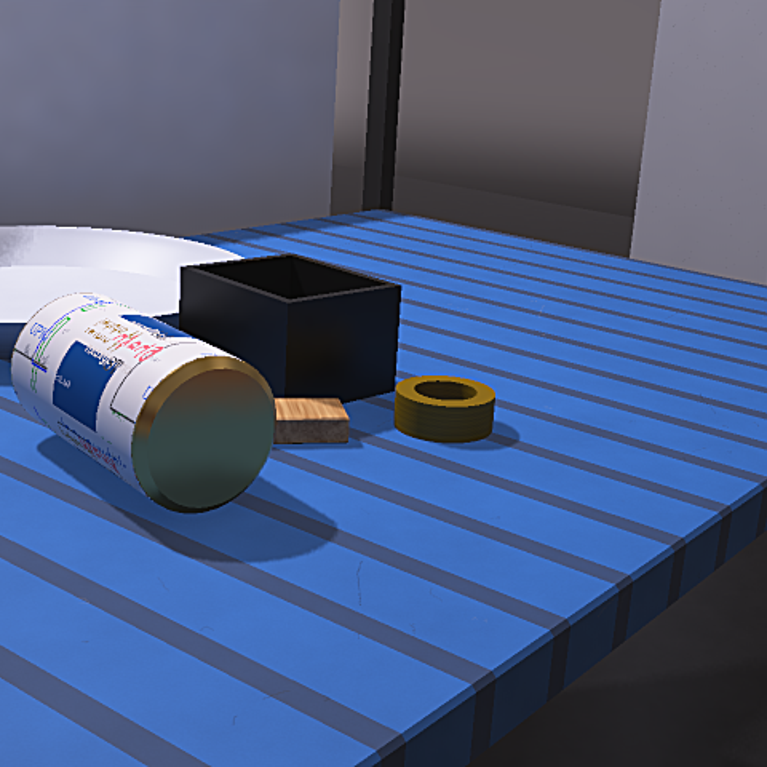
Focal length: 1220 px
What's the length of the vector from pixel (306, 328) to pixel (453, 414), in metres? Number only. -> 0.086
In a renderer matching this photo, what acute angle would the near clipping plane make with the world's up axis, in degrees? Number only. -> 18
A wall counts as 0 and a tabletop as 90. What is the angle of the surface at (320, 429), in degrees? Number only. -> 0
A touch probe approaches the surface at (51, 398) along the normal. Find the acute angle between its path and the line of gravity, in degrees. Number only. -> 89
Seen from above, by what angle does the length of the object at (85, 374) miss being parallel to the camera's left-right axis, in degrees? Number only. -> 51
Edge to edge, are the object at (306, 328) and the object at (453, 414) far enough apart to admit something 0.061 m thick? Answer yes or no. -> No.
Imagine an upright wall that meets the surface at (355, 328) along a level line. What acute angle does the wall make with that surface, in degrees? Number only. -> 0
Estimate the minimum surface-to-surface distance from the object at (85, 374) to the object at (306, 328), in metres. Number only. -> 0.056
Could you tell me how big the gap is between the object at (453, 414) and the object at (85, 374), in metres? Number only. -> 0.098
